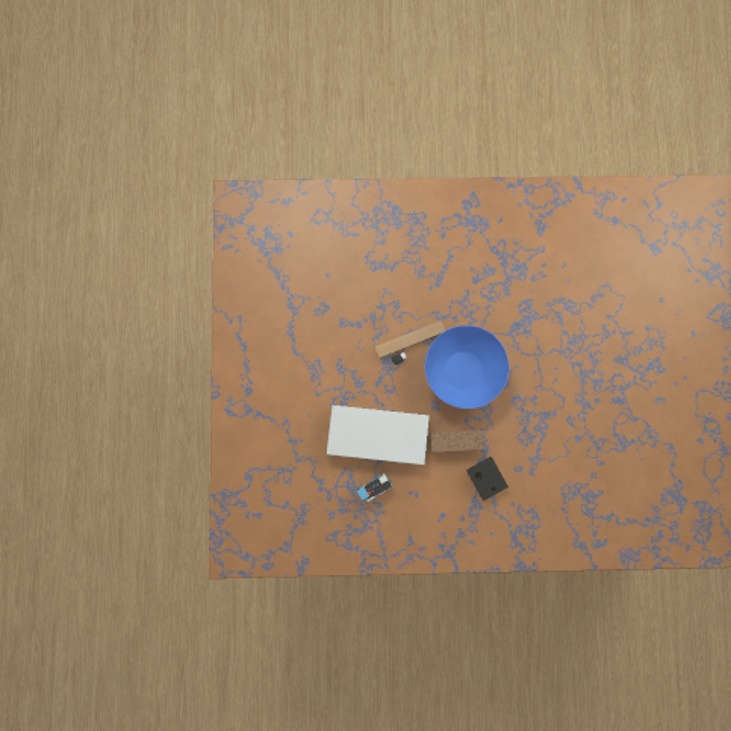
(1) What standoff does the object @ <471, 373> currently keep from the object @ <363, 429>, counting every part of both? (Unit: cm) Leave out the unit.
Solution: 4
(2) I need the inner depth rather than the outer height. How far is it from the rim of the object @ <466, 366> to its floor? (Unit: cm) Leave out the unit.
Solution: 5
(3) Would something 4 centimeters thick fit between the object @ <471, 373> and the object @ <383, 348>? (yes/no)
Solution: no
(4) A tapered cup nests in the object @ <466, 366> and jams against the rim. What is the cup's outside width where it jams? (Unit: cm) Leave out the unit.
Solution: 16
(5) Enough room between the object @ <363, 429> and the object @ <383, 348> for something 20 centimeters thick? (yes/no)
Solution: no
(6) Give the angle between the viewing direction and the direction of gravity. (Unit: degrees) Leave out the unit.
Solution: 9
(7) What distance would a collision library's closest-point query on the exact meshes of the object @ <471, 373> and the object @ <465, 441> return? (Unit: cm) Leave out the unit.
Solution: 4
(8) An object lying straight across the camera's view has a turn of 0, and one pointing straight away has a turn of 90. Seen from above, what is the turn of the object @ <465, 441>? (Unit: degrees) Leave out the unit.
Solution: 3
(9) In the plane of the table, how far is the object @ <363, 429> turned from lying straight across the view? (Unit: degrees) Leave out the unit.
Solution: 7
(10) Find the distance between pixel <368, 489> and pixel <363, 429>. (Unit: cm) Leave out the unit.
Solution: 11
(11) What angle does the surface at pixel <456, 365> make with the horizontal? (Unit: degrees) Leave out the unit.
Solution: 1
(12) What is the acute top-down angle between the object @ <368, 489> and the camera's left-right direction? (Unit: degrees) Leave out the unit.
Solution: 32
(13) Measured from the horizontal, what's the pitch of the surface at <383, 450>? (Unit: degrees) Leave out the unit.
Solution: 0
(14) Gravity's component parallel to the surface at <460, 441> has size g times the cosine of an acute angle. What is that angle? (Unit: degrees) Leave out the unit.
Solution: 90
